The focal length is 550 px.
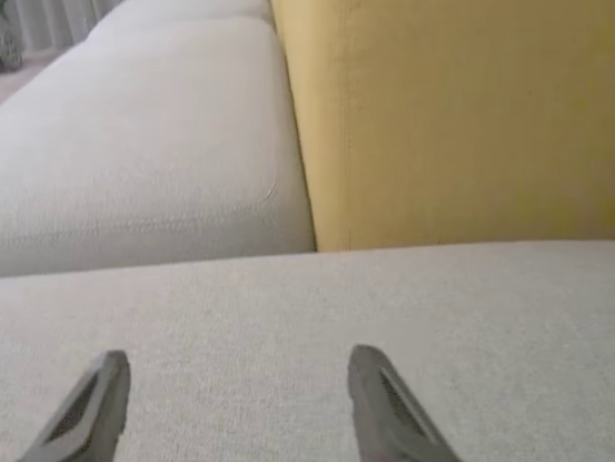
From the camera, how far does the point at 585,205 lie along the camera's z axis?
0.554 metres

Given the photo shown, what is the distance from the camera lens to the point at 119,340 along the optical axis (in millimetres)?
335

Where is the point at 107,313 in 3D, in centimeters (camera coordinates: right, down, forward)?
(-13.9, 5.6, 36.6)

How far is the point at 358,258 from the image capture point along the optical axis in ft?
1.435

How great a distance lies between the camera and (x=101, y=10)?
3.487 meters

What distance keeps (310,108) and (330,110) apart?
6.7 cm

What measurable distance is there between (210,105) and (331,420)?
644 millimetres

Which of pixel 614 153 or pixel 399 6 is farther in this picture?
pixel 614 153

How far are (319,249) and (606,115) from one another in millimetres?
292

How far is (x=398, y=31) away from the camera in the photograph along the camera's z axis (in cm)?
46.9

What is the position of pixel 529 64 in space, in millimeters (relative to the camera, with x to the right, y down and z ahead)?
(173, -128, 483)

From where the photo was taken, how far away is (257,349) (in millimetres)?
322

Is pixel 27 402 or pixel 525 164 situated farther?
pixel 525 164

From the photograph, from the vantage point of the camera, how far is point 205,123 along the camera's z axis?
0.769m

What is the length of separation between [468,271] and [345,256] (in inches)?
3.64

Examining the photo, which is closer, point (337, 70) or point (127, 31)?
point (337, 70)

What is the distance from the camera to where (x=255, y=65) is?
3.506 feet

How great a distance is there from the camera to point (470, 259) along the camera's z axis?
428 mm

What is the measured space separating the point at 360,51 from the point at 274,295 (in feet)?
0.726

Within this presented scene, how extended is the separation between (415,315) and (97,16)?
145.59 inches

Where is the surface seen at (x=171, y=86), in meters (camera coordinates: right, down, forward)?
(-0.222, -0.233, 0.920)

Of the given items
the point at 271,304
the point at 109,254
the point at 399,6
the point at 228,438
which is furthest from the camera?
the point at 109,254

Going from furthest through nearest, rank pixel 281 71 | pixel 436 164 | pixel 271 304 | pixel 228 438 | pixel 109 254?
pixel 281 71 > pixel 109 254 > pixel 436 164 > pixel 271 304 > pixel 228 438
